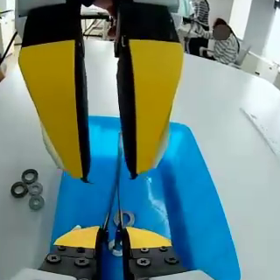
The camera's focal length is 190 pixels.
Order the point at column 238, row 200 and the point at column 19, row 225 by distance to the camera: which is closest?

the point at column 19, row 225

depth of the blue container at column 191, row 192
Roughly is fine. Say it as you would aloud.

one hundred sixty-seven millimetres

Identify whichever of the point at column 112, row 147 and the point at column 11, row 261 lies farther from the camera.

the point at column 112, row 147

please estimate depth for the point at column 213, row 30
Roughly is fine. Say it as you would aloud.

one thousand seven hundred forty-two millimetres

